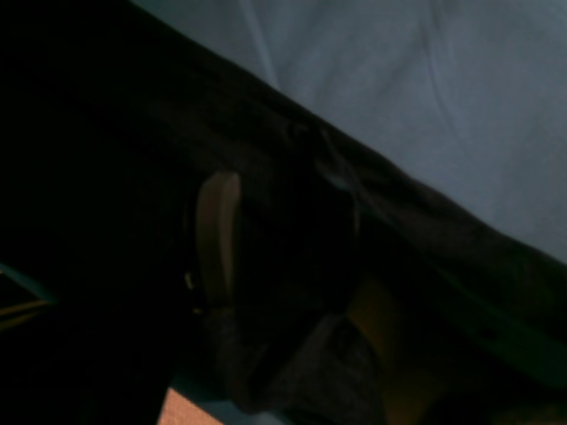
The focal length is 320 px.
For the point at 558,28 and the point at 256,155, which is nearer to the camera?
the point at 256,155

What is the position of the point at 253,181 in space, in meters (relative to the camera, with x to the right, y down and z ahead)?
(-0.017, -0.018, 0.185)

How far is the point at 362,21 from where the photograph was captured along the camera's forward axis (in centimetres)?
25.7

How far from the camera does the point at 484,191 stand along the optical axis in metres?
0.25

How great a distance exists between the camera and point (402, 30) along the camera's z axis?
259mm

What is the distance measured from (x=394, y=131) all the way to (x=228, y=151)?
12.7 cm

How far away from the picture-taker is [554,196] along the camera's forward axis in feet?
0.84

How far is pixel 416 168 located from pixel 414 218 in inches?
1.63

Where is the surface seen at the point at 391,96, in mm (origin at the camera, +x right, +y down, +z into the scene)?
(83, -90, 252)

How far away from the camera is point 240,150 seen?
0.21m

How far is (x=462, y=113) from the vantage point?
256mm

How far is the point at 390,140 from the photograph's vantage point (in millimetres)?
248

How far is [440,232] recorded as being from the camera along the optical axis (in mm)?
216

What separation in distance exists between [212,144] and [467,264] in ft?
0.57

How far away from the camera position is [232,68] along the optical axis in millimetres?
235

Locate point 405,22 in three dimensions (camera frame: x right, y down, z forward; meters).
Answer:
(0.097, -0.152, 0.260)

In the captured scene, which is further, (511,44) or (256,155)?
(511,44)

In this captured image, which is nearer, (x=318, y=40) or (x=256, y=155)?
(x=256, y=155)

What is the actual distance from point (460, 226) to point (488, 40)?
6.29 inches

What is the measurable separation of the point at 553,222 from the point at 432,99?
0.13 m

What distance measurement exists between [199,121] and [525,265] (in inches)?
8.61
